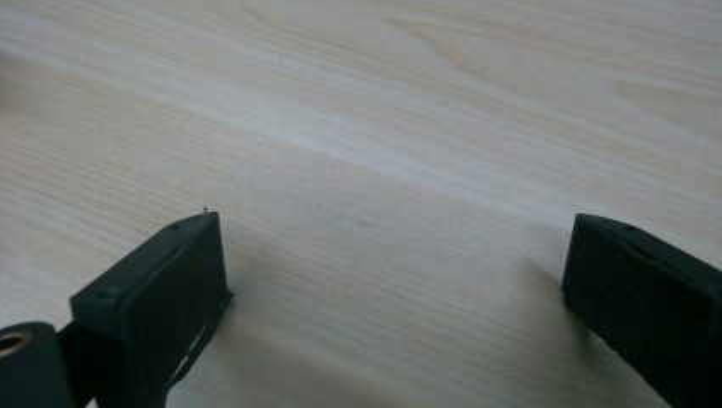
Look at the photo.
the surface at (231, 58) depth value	0.14 m.
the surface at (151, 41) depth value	0.15 m.
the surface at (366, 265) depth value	0.10 m.
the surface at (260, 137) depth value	0.12 m.
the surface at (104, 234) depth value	0.11 m.
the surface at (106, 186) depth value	0.11 m.
